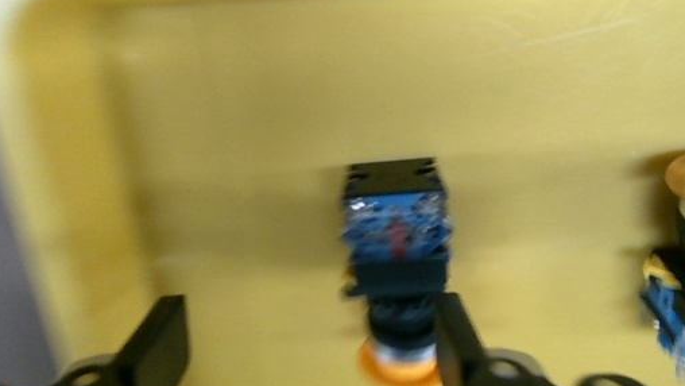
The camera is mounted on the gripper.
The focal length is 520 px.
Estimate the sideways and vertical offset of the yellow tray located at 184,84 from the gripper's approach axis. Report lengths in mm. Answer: It's 50mm left and 69mm up.
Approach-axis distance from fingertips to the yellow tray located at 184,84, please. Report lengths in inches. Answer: Around 1.8in to go.
